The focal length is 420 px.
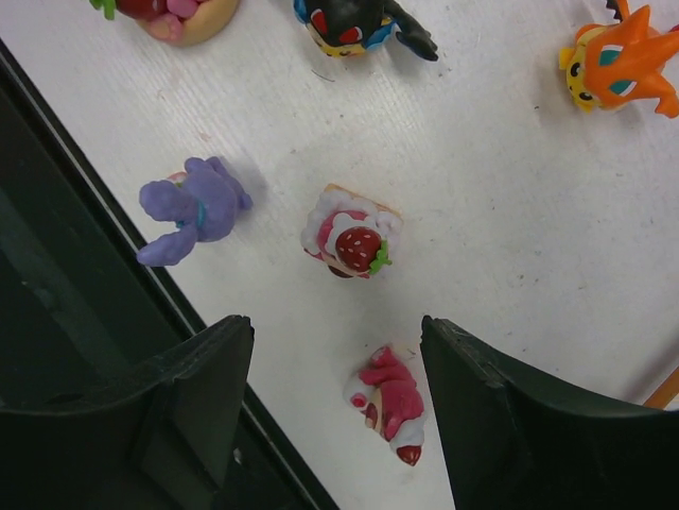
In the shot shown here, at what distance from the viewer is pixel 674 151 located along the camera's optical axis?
0.793 ft

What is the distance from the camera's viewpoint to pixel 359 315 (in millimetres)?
268

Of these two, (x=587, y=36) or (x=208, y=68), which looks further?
(x=208, y=68)

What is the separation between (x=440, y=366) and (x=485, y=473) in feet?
0.12

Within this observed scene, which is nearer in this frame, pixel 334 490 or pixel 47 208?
pixel 47 208

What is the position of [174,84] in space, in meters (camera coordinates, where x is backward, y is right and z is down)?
(-0.233, -0.092, -0.095)

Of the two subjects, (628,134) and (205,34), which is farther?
(628,134)

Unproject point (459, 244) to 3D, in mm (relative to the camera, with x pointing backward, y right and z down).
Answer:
(-256, 75, -5)

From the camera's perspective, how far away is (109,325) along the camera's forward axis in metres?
0.27

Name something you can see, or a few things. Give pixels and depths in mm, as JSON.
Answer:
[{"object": "pink-red toy", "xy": [392, 402], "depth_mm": 232}, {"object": "purple toy", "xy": [193, 203], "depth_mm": 188}, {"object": "orange toy", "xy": [621, 58], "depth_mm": 177}, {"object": "strawberry cake toy", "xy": [352, 235], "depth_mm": 188}]

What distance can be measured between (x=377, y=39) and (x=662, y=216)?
205mm

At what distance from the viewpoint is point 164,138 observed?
24.1cm

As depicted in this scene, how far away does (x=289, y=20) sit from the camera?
0.738 ft

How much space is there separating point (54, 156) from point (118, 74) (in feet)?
0.21

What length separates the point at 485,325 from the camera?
10.60 inches

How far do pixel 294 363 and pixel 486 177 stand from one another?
0.17 metres

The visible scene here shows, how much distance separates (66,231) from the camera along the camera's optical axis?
25.4 centimetres

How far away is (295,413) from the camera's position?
0.941ft
